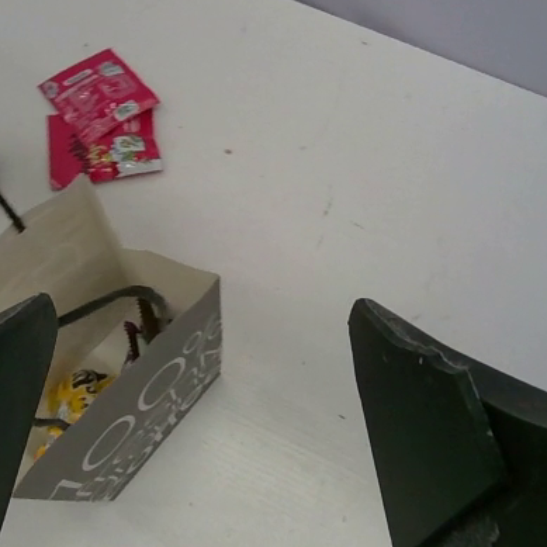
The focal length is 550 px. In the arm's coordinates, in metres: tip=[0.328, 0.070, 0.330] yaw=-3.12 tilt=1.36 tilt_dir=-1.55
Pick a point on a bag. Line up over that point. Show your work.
Bag: pixel (61, 251)
Where the gripper would land: (215, 452)
Gap right in the picture: about -0.088 m
Gap up in the picture: about 0.088 m
Picture right, in the arm's axes = (cos(yaw), sin(yaw)) = (cos(-3.12), sin(-3.12)) = (-1.000, -0.022)
Picture up, in the arm's axes = (-sin(yaw), cos(yaw)) = (0.022, -1.000)
Move = gap right * picture right + gap up * picture up = -0.088 * (-1.000, -0.022) + 0.088 * (0.022, -1.000) = (0.090, -0.086) m
New position = tip + move = (0.328, 0.070) + (0.090, -0.086) = (0.418, -0.016) m
Length of the move = sqrt(0.090^2 + (-0.086)^2) = 0.124 m
Lined up to begin with (within 0.02 m)? 0.124 >= 0.02, so no
